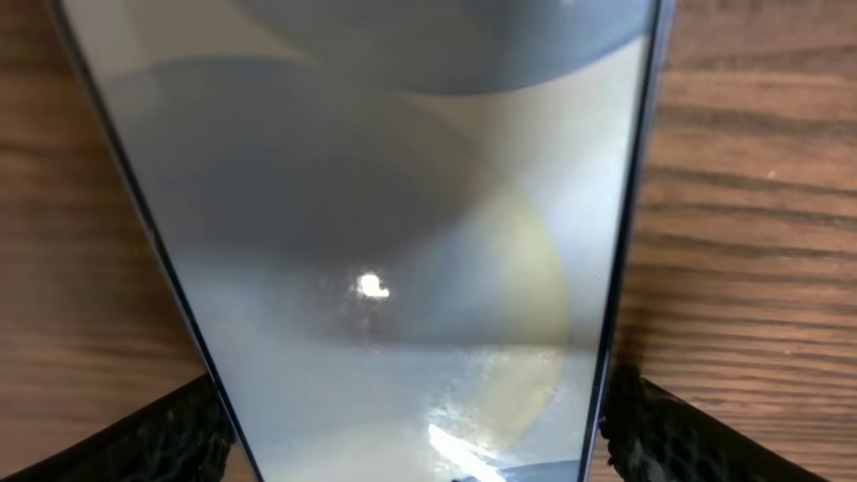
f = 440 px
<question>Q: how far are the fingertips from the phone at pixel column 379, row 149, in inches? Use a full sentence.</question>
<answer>The straight-line distance between the gripper tips and the phone at pixel column 379, row 149 is 2.2 inches.</answer>
